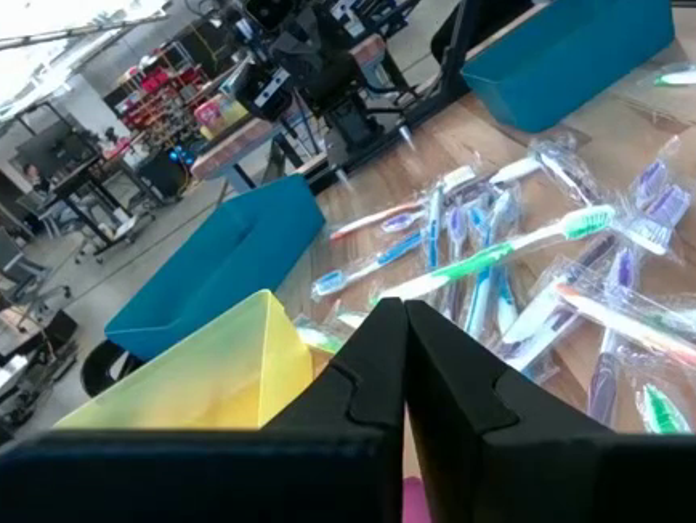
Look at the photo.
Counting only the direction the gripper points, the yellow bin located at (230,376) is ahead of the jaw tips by 12.1 in.
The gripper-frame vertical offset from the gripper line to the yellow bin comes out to 8.9 in down.
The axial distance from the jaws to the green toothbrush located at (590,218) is 8.9 in.
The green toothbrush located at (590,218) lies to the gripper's right.
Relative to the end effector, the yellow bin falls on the left.
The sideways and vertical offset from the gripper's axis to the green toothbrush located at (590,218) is 5.4 in right and 1.9 in down.
